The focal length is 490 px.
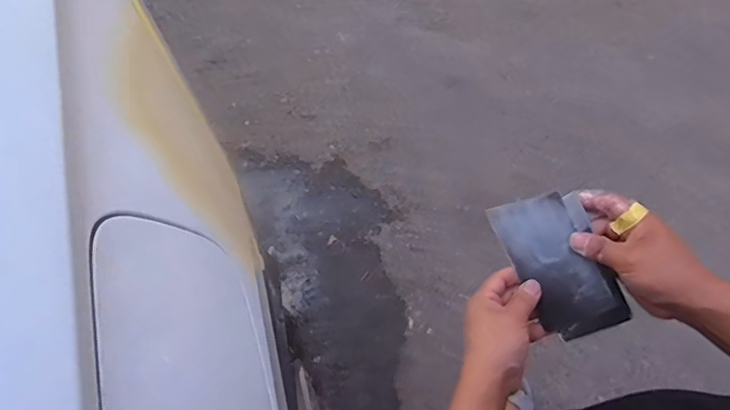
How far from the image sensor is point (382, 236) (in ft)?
5.031

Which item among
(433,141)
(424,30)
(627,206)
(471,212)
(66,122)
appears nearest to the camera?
(66,122)

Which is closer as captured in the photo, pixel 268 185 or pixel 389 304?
pixel 389 304

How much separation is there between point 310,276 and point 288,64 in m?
0.870

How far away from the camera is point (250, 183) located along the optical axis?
5.211ft

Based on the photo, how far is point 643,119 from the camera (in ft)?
5.884

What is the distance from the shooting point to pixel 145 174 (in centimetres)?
41.4

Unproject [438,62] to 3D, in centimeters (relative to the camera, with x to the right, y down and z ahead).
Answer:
(28.6, -55.1, 191.3)

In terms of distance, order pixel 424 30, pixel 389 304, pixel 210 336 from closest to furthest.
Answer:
1. pixel 210 336
2. pixel 389 304
3. pixel 424 30

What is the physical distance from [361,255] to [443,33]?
1016 millimetres

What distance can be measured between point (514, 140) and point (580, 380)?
0.796m

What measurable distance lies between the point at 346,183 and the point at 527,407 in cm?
86.0

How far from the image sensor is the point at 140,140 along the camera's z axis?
43.2cm

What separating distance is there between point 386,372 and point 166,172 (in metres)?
1.051

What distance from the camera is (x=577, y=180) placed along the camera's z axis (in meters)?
1.678

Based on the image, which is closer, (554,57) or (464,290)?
(464,290)

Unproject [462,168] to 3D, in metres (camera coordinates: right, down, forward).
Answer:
(0.334, -0.124, 1.703)

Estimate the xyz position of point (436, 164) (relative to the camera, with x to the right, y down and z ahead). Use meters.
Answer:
(0.248, -0.140, 1.706)

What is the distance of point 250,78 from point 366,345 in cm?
108.3

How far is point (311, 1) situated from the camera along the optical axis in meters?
2.025

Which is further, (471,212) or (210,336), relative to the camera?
(471,212)

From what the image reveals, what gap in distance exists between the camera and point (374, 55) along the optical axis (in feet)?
6.250

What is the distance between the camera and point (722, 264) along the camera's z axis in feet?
5.510
